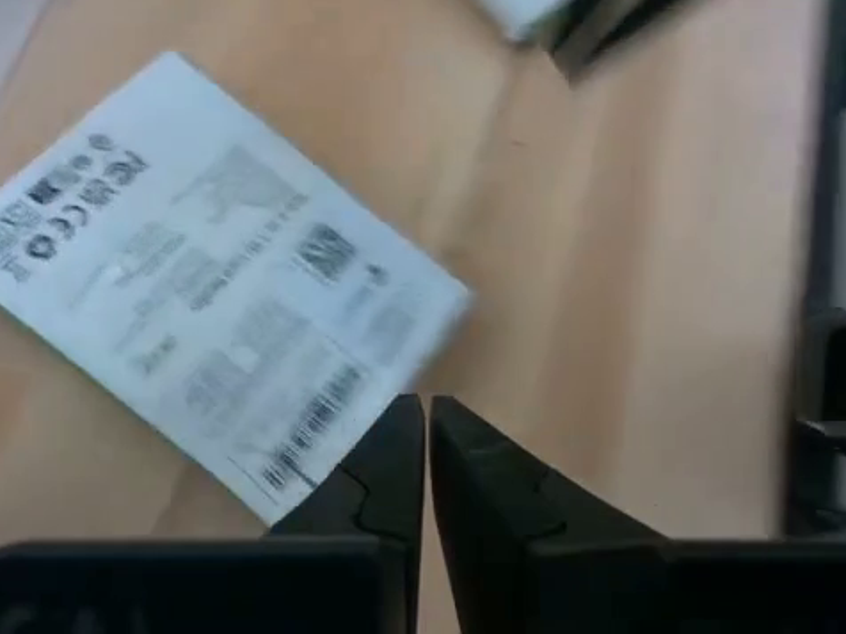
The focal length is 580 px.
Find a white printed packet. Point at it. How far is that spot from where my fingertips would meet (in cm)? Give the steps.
Where the fingertips would meet: at (428, 420), depth ≈ 11.0 cm
White printed packet: at (175, 245), depth ≈ 14.6 cm
Ahead = object depth - fingertip depth = 14.6 - 11.0 = 3.6 cm
Right of the fingertips ≈ -6.1 cm
Down from the fingertips ≈ -3.8 cm
Straight-line distance = sqrt(ahead^2 + right^2 + down^2) = sqrt(3.6^2 + (-6.1)^2 + (-3.8)^2) = 8.0 cm
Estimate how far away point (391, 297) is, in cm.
15.7
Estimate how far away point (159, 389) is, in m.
0.136
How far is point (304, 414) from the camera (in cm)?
14.2
